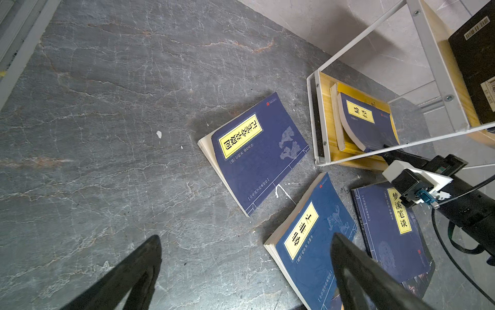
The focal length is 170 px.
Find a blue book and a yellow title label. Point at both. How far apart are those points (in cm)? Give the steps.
Blue book: pixel (255, 149), depth ≈ 29.1 cm
Yellow title label: pixel (239, 136), depth ≈ 27.4 cm
Offset in the image plane ≈ 3.2 cm
Depth offset = 29.1 - 27.4 = 1.7 cm
Total distance = sqrt(offset in the image plane^2 + depth offset^2) = sqrt(3.2^2 + 1.7^2) = 3.6 cm
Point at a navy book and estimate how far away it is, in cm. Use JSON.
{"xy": [390, 230], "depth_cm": 37.1}
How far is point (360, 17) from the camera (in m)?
0.44
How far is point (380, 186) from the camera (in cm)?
38.9
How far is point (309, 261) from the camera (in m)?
0.28
